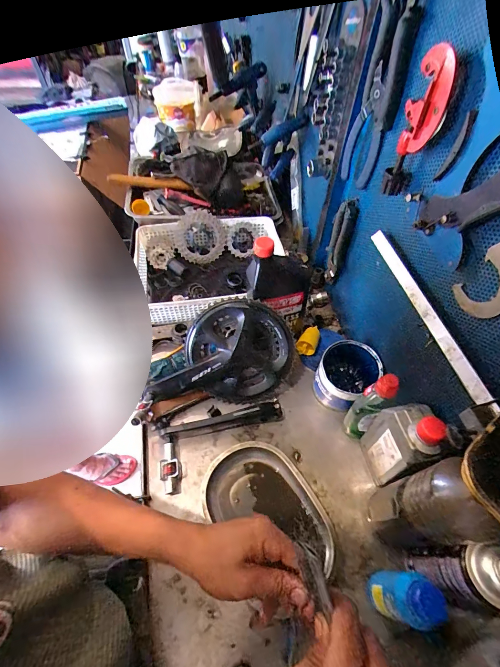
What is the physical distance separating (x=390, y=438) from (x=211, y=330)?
326 mm

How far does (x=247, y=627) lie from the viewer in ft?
1.37

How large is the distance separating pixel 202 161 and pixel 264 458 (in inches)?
28.43

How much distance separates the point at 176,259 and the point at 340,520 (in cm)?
64.3

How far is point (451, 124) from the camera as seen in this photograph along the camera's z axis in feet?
1.11

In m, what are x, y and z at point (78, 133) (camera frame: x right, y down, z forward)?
(-0.784, -0.912, 1.477)

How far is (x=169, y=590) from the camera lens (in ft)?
1.43

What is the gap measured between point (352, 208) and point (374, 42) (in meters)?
0.21

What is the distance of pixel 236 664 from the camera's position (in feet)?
1.30

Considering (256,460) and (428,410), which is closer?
(428,410)

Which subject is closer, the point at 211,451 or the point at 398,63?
the point at 398,63

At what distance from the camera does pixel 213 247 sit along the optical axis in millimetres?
802

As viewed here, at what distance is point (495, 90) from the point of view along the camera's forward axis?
0.941 feet

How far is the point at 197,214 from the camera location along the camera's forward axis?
2.638 feet

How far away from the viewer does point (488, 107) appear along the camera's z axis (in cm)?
29.7

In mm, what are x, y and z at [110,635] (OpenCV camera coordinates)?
(-132, 286, 306)

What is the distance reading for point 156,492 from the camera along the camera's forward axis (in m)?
0.51

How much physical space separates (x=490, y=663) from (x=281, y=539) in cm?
21.2

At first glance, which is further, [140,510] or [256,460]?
[256,460]

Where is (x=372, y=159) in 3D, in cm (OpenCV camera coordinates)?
(18.6, -26.3, 48.9)

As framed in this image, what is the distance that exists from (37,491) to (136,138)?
1.25 metres

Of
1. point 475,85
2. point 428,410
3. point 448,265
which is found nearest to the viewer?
point 475,85

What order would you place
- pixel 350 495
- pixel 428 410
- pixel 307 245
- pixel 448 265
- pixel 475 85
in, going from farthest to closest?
pixel 307 245 → pixel 350 495 → pixel 428 410 → pixel 448 265 → pixel 475 85
